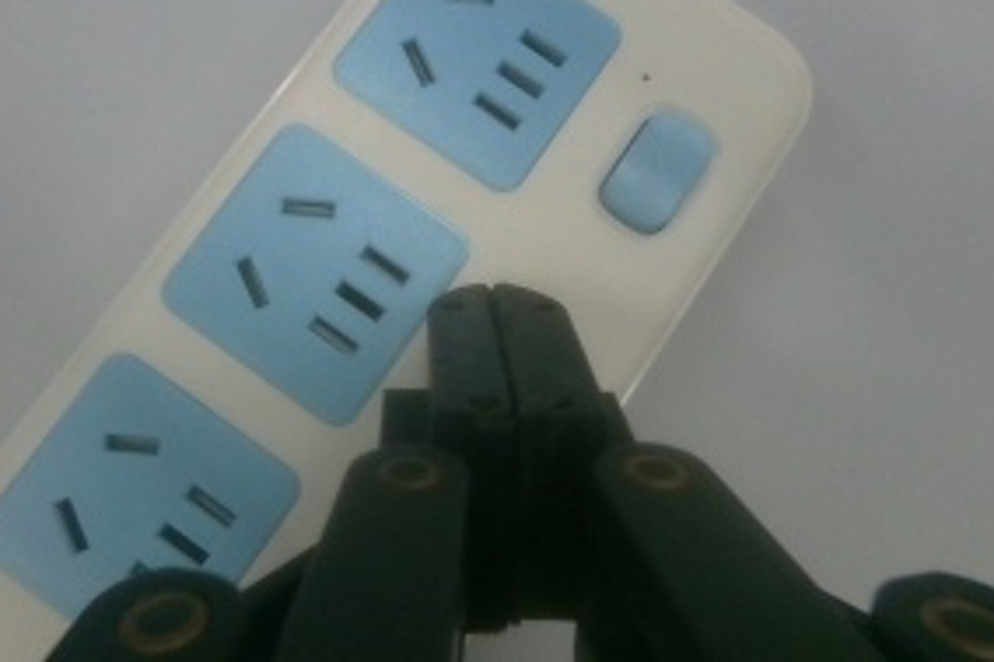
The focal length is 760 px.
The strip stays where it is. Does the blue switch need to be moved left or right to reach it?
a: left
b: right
a
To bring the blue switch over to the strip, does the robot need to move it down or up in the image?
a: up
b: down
b
